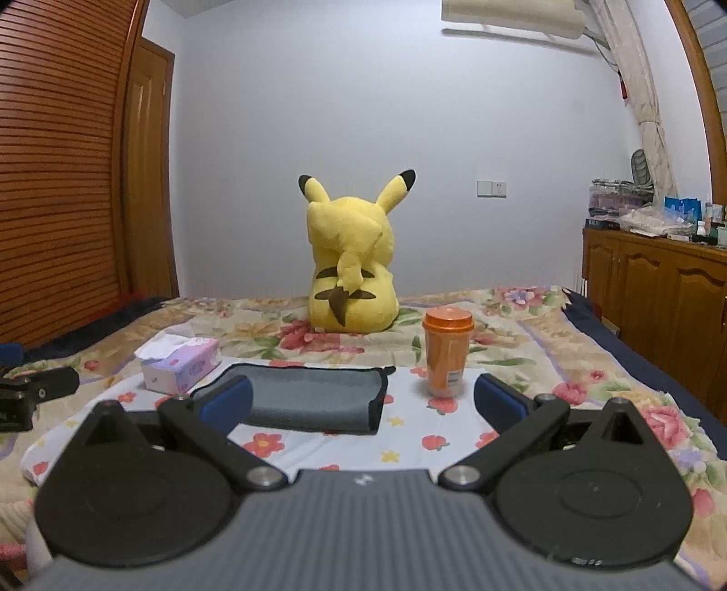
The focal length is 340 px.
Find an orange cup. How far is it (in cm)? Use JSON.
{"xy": [448, 325], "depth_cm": 48.9}
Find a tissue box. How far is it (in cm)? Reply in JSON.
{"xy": [175, 374], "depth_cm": 50.3}
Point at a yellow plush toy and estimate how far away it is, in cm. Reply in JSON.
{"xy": [349, 230], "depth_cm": 80.5}
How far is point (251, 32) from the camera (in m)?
1.585
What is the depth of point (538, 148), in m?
1.608
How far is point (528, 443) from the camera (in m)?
0.065
